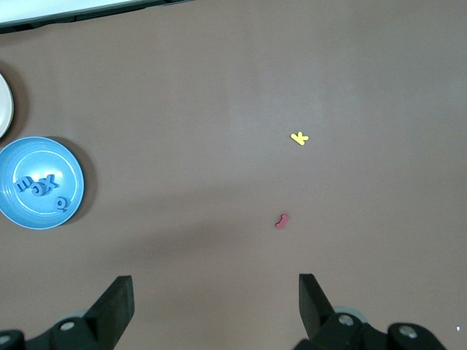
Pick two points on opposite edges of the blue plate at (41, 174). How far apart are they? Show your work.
Real span: about 19.7 cm
Edges: (42, 137), (42, 229)
Span in pixels = 229 - 137 = 92 px
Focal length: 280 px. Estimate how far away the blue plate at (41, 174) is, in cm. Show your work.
Distance from the camera = focal length * real span / span in pixels = 280 * 19.7 / 92 = 60.0 cm
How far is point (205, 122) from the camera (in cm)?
60.2
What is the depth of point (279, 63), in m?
0.590
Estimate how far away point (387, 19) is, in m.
0.581
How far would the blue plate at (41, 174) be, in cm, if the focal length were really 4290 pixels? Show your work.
Distance from the camera = focal length * real span / span in pixels = 4290 * 19.7 / 92 = 918.6 cm
